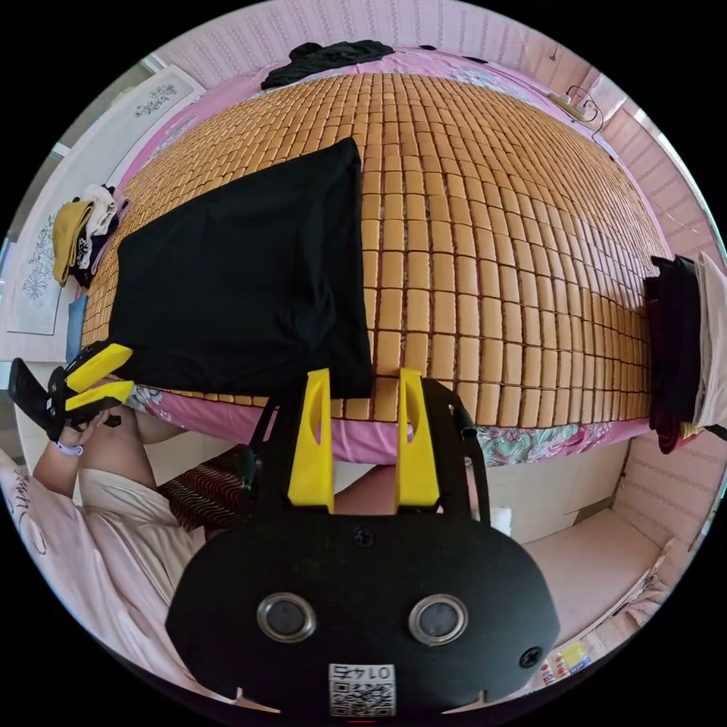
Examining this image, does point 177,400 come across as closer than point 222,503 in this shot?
Yes

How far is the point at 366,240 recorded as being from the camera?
0.19 meters

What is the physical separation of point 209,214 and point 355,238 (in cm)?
22.8

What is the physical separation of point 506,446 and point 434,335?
0.14 meters

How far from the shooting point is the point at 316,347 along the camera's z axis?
0.19m

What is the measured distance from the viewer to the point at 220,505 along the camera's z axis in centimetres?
32.5

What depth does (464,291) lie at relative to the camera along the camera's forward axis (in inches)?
7.16

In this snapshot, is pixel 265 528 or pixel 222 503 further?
pixel 222 503

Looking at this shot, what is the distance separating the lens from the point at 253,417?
0.21 metres

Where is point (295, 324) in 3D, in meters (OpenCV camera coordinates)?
(-0.063, -0.042, 0.189)

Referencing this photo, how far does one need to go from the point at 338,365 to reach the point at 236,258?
0.17 meters

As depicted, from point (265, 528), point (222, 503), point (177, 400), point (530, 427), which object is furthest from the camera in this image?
point (222, 503)

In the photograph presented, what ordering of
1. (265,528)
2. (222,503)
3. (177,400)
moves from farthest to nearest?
(222,503) → (177,400) → (265,528)

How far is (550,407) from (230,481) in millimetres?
615

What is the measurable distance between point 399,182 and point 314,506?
0.30 m

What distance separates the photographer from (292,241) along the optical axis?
193 millimetres

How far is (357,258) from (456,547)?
213mm

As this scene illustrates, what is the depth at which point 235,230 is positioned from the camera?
0.653 ft

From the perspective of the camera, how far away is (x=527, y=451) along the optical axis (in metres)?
0.19

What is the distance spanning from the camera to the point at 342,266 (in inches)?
7.49

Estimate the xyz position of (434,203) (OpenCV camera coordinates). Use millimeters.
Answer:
(79, -185, 184)

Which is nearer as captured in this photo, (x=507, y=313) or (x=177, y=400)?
(x=507, y=313)

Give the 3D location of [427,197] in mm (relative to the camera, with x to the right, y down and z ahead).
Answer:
(74, -196, 187)
